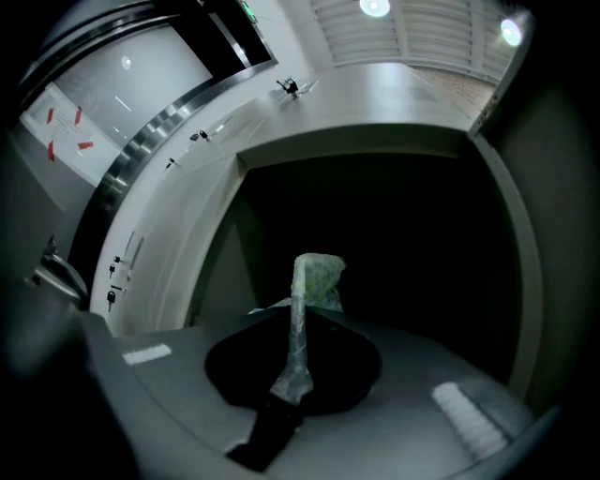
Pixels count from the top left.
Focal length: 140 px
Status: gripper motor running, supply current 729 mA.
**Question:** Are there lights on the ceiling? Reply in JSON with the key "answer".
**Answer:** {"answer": "yes"}

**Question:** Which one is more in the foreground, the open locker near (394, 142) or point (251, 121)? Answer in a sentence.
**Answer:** The open locker near (394, 142) is nearer the lens.

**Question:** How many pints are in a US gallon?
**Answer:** 8 pints

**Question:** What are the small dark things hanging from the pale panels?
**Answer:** keys in locks

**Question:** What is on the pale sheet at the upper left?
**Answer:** red strips

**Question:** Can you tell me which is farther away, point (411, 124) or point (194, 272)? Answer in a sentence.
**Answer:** Point (194, 272) sits farther back.

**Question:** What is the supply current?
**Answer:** 729 mA

